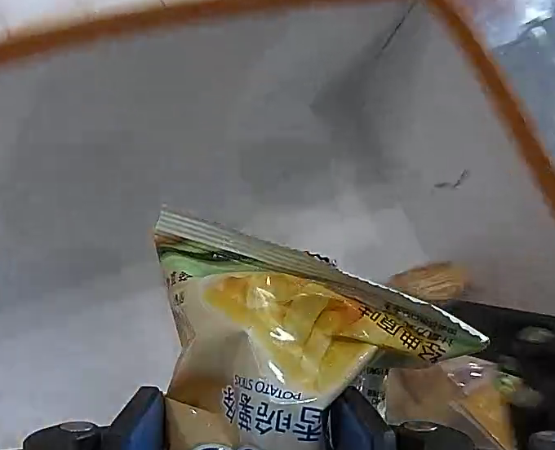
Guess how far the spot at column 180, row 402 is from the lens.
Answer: From where the picture was taken, the spot at column 180, row 402 is about 12.7 centimeters away.
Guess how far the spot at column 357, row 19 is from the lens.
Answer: From where the picture was taken, the spot at column 357, row 19 is about 28.7 centimeters away.
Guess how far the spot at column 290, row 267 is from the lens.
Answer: From where the picture was taken, the spot at column 290, row 267 is about 13.6 centimeters away.
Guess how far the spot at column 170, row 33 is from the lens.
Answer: From where the picture was taken, the spot at column 170, row 33 is about 23.4 centimeters away.
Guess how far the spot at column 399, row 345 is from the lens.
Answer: From where the picture was taken, the spot at column 399, row 345 is about 13.2 centimeters away.
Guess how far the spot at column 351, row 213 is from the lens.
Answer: From where the picture was taken, the spot at column 351, row 213 is about 33.2 centimeters away.
